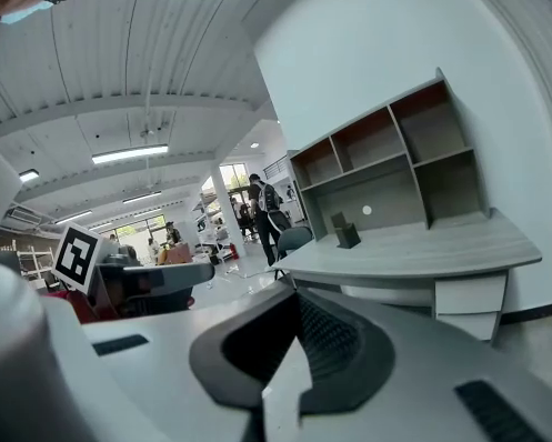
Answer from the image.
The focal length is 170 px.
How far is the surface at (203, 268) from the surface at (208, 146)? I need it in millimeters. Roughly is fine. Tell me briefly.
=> The distance separating the surface at (203, 268) and the surface at (208, 146) is roughly 4192 mm.
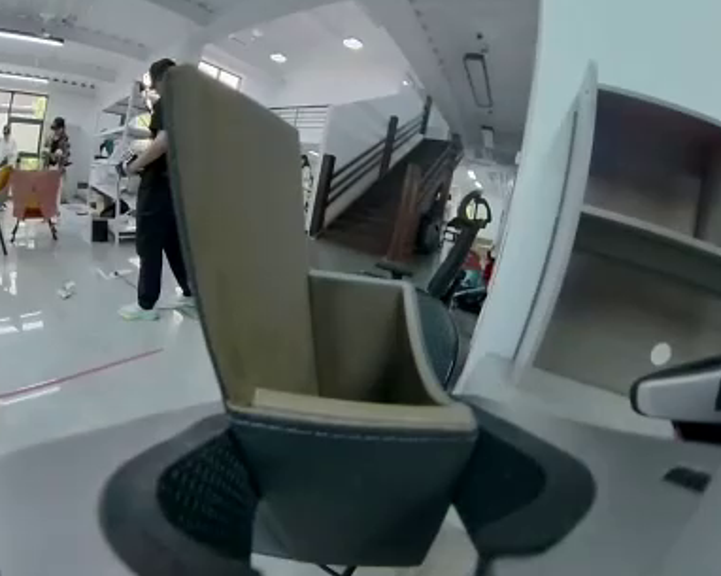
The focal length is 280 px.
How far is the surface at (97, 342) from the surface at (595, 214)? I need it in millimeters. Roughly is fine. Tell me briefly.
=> The distance separating the surface at (97, 342) and the surface at (595, 214) is roughly 2129 mm.
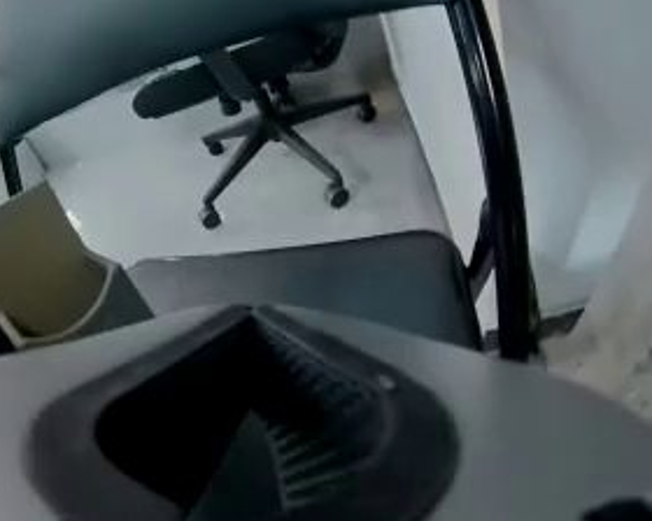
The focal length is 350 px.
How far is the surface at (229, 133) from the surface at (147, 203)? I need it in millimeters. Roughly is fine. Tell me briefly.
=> The distance separating the surface at (229, 133) and the surface at (147, 203) is roughly 409 mm.
